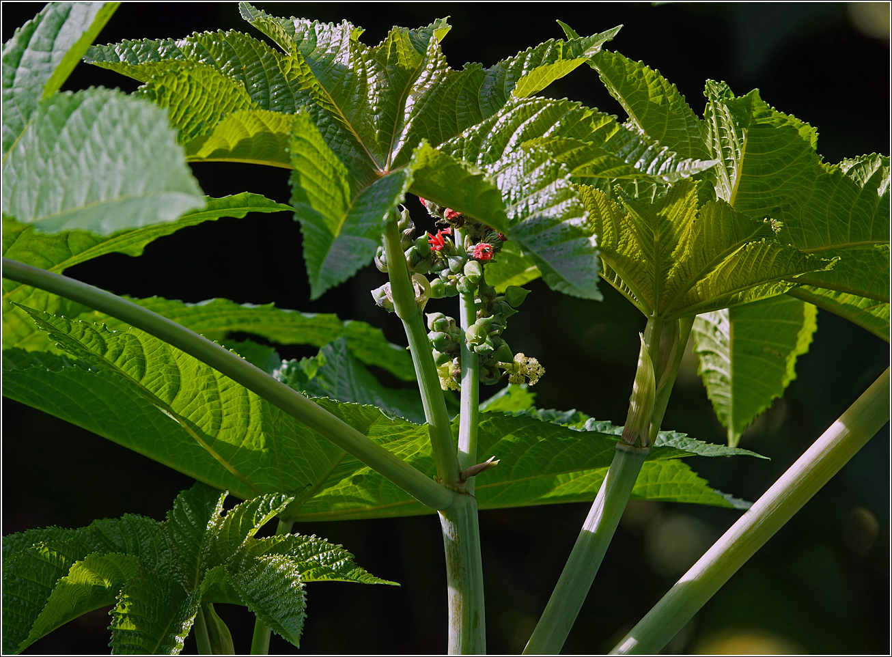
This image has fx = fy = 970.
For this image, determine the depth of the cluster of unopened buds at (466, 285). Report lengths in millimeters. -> 447
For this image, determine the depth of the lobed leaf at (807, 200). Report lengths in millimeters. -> 462
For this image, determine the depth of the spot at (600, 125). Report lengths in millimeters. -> 384
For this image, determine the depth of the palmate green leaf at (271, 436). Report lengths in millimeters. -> 497
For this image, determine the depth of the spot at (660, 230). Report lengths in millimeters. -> 438
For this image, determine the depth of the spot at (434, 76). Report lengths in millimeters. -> 425
